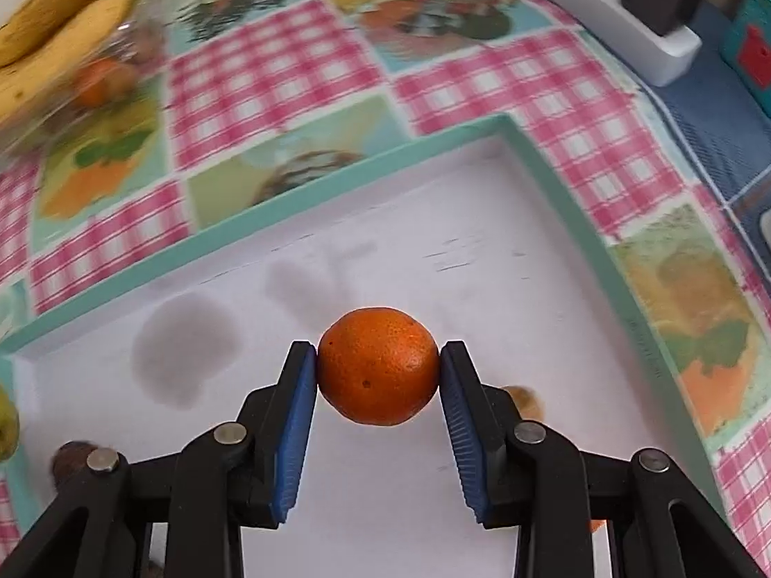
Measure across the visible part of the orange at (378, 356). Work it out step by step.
Physical size ~ 3.4 cm
Opposite edges: (378, 307), (378, 425)
Size in pixels = 425 - 307 = 118 px
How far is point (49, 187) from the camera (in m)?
0.230
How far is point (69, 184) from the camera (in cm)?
22.6
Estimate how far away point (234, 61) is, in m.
0.249
